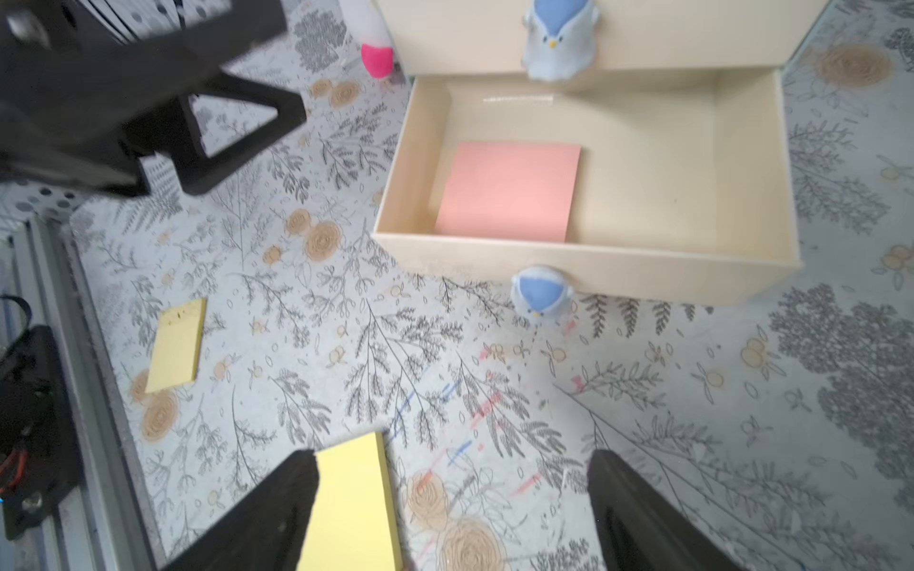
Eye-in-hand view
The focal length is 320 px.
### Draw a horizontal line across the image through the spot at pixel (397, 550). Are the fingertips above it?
yes

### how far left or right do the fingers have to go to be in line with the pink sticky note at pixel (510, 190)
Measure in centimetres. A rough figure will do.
right 3 centimetres

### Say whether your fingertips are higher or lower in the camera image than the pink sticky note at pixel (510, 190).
lower

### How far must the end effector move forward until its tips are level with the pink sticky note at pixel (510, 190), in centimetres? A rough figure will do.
13 centimetres

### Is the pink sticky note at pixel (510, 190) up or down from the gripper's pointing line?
up

